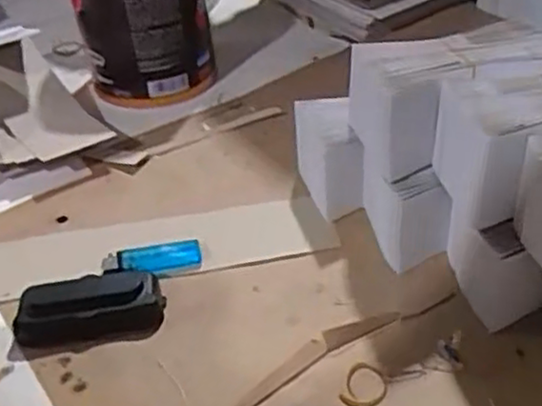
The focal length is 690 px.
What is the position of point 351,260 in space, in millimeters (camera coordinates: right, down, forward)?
(68, 49, 588)

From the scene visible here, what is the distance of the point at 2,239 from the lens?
2.119ft

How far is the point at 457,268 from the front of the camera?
22.44 inches

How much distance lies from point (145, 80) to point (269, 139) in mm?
163

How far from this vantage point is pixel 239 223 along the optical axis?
24.76 inches

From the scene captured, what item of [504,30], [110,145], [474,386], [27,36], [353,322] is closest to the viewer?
[474,386]

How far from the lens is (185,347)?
0.526m

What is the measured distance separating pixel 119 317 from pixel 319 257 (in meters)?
0.170

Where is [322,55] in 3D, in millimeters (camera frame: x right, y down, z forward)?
(65, -186, 874)

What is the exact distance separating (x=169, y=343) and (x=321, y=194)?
0.191m

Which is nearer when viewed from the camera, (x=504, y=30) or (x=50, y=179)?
(x=504, y=30)

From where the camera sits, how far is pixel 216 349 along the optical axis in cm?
52.2

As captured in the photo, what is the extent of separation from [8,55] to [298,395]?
0.541 metres

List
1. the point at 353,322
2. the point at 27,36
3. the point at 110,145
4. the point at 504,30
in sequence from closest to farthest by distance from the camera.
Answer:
1. the point at 353,322
2. the point at 504,30
3. the point at 110,145
4. the point at 27,36

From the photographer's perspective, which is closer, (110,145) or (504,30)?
(504,30)

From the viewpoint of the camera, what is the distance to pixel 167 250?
602 mm

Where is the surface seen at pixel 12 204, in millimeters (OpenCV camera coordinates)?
(-246, 1, 684)

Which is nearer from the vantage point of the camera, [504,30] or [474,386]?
[474,386]

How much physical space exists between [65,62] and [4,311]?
439 mm

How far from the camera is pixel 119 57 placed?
30.68 inches

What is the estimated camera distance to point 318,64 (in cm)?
84.4

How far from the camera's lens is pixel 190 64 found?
2.590 feet

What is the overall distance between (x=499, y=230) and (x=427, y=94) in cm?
11.2
